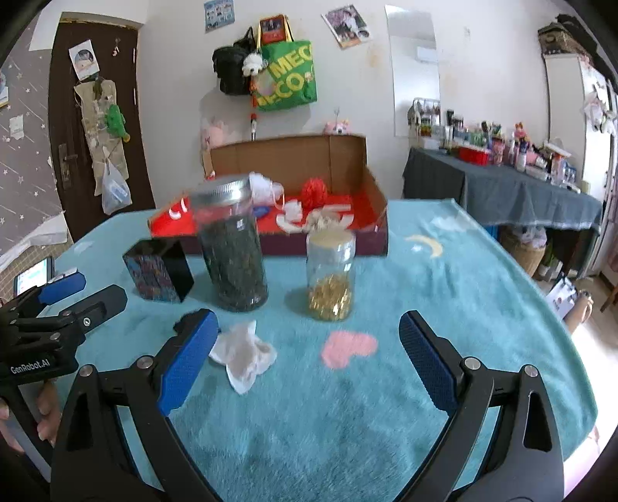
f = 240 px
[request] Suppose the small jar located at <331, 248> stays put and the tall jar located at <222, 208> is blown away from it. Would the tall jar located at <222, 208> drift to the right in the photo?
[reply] No.
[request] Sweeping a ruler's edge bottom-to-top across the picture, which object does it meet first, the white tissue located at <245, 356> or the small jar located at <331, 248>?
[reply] The white tissue.
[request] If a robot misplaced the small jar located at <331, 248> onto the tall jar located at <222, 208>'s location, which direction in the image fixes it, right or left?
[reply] Right.
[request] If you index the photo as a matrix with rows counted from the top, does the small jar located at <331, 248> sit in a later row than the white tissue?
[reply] No.
